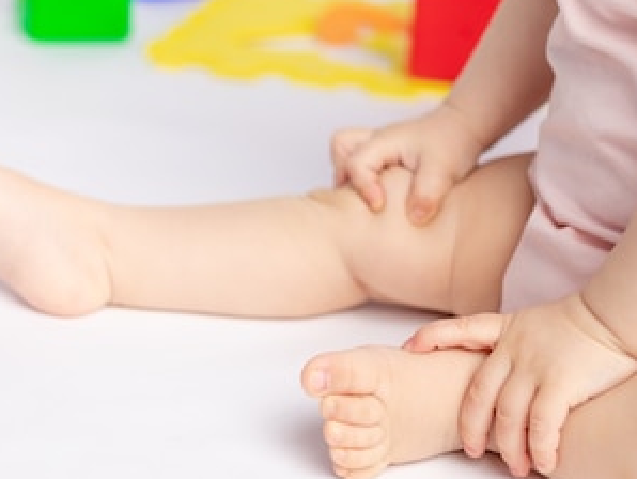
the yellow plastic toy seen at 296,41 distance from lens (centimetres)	149.7
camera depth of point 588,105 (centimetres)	102.9
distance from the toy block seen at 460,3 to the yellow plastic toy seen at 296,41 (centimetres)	14.1
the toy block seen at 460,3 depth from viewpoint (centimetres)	138.6
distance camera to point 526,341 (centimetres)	98.7
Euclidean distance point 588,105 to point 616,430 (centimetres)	14.3
